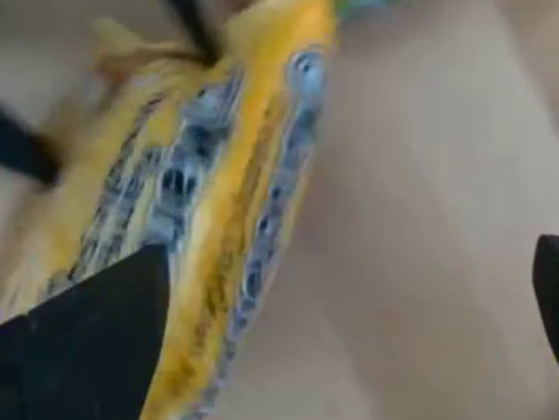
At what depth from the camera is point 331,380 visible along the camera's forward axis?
0.571ft

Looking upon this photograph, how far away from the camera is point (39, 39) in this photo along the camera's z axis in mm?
204

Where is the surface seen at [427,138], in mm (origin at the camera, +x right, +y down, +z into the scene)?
(48, -23, 176)

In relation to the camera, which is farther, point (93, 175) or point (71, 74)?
point (71, 74)

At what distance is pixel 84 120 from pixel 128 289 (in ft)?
0.411

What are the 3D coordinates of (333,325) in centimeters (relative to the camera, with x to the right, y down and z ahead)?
(1.7, 3.6, 17.6)

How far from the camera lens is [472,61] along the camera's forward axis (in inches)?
6.93

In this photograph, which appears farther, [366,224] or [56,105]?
[56,105]

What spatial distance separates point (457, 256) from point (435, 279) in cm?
1.0

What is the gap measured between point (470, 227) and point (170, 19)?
5.02 inches

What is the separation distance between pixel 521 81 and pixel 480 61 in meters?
0.014

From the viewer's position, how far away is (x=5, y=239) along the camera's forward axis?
0.197 metres

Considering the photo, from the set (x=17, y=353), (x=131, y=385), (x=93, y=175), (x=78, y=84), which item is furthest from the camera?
(x=78, y=84)

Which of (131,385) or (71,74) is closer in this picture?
(131,385)

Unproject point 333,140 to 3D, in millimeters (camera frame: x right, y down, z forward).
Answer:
(18, -23, 181)

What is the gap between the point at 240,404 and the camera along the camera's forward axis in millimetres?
178

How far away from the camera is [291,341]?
6.98 inches

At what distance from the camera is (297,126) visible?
4.79 inches

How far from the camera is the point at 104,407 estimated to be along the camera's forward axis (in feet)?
0.262

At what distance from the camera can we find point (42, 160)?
0.563ft

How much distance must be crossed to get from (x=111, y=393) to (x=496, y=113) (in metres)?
0.144

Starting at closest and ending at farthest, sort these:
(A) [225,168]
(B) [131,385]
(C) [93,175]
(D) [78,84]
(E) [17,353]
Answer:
(E) [17,353] → (B) [131,385] → (A) [225,168] → (C) [93,175] → (D) [78,84]

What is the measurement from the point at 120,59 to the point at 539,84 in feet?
0.476
